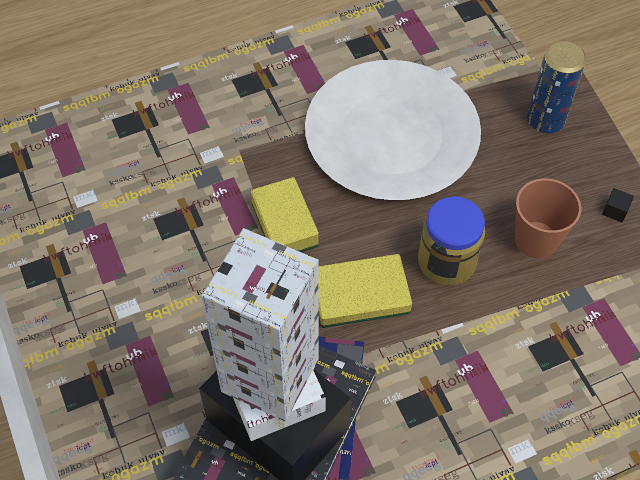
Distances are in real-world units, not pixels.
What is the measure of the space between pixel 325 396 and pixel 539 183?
411mm

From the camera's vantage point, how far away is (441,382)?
1194 mm

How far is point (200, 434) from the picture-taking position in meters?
1.11

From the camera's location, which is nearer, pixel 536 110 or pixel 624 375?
pixel 624 375

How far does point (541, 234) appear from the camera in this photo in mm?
1215

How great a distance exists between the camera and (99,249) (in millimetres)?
1288

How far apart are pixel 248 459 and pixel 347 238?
0.33 metres

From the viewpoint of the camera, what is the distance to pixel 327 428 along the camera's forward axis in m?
1.03

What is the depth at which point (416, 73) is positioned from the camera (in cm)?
142.0

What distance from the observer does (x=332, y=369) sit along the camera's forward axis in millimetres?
1148

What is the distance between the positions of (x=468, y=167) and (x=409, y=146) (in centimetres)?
8.8

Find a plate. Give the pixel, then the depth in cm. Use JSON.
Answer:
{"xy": [392, 129], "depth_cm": 138.2}

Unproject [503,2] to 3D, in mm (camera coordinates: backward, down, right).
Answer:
(-2702, -634, 490)

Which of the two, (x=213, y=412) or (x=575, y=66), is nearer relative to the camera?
(x=213, y=412)

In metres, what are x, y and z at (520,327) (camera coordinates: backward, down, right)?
(-1.232, 0.107, 0.244)

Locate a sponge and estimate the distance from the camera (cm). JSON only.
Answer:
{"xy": [285, 215], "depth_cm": 127.4}

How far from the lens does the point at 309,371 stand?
99.3 cm

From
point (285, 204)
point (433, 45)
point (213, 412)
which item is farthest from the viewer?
point (433, 45)

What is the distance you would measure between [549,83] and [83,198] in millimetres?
623
